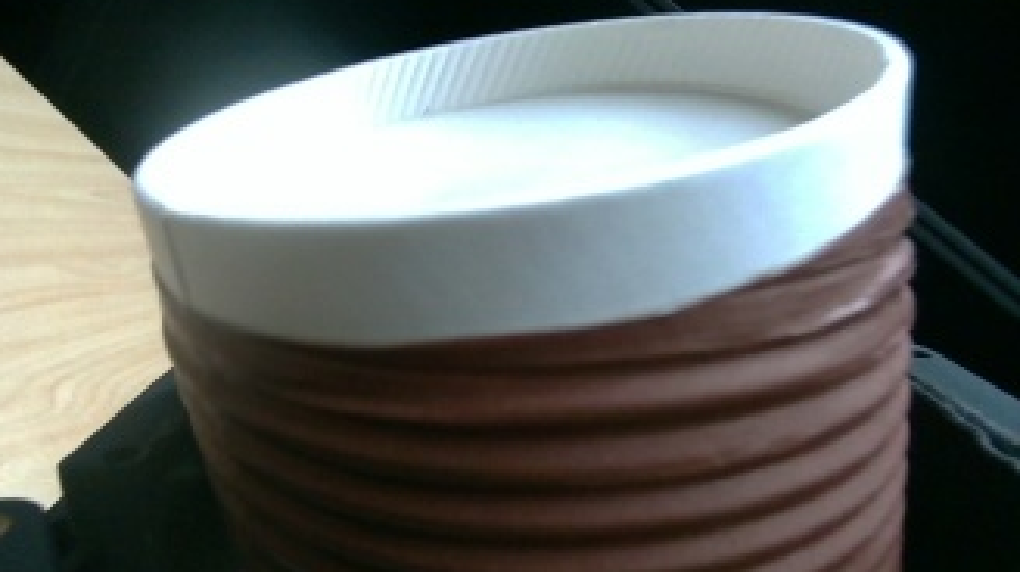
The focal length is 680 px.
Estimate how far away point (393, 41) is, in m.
1.018
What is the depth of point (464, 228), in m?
0.043
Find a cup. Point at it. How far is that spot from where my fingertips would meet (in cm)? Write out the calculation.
Where the fingertips would meet: at (546, 365), depth ~ 11.2 cm
Cup: at (533, 250), depth ~ 4.3 cm
Forward = object depth - fingertip depth = 4.3 - 11.2 = -6.9 cm
Right of the fingertips ~ -0.7 cm
Down from the fingertips ~ -1.2 cm
Straight-line distance = sqrt(forward**2 + right**2 + down**2) = sqrt((-6.9)**2 + (-0.7)**2 + (-1.2)**2) = 7.0 cm
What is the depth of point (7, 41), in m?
0.993
